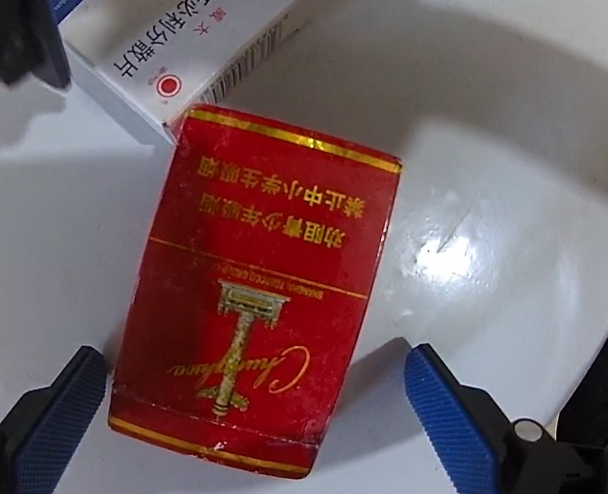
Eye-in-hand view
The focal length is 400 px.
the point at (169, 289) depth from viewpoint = 3.5 inches.
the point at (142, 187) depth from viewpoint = 4.3 inches.
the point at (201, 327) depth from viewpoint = 3.5 inches.
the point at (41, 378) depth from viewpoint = 4.1 inches.
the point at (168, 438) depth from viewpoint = 3.5 inches.
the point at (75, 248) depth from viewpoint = 4.2 inches.
